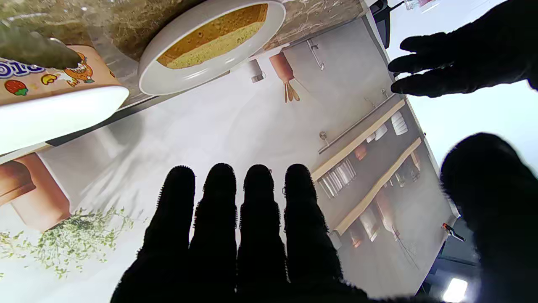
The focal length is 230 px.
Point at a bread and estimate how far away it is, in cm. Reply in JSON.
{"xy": [219, 36], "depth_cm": 32.8}
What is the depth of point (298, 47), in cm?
86.0
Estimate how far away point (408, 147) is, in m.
1.06
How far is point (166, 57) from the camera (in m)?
0.31
